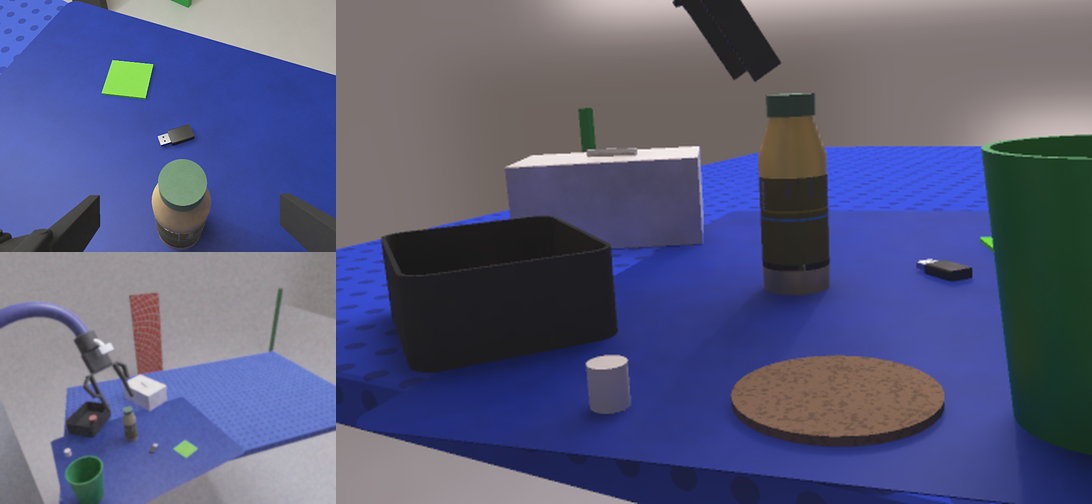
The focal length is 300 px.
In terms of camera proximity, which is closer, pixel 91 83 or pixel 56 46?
pixel 91 83

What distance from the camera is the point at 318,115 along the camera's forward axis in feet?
1.146

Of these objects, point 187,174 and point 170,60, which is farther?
point 170,60

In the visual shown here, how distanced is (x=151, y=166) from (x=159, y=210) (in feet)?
0.388

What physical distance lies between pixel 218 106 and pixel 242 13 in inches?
66.19

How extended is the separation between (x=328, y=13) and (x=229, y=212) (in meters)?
1.951

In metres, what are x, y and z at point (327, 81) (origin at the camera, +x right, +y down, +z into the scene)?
(0.199, -0.055, 0.375)

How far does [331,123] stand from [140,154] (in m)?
0.220

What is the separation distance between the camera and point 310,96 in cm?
36.3

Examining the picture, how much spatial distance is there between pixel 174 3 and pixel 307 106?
173.1 centimetres

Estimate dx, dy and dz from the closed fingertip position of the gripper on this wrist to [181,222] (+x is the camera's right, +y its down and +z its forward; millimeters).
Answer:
(-3, 19, 38)

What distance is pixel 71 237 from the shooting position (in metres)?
0.115

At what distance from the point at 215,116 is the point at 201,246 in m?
0.144

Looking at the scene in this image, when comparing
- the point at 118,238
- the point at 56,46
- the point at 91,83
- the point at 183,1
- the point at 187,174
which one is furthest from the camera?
the point at 183,1

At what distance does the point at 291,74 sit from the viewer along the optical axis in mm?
381

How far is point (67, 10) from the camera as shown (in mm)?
454

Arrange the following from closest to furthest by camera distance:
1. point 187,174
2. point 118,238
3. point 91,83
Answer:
point 187,174 < point 118,238 < point 91,83

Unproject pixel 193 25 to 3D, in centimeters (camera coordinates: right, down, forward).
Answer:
(15.6, -60.6, 180.4)

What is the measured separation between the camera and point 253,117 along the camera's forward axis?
0.350 m

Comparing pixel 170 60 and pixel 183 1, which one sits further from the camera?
pixel 183 1

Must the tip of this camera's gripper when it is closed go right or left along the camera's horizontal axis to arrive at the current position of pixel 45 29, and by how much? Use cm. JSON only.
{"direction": "left", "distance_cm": 18.8}

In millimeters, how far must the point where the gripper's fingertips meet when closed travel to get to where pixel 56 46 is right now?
342

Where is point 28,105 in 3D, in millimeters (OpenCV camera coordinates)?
(-170, -25, 365)

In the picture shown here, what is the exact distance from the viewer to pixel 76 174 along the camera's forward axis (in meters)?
0.318

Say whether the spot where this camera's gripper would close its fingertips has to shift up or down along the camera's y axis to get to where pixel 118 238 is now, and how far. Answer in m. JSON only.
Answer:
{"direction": "down", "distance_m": 0.061}

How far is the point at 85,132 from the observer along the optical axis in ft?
1.127

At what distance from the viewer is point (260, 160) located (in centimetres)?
32.2
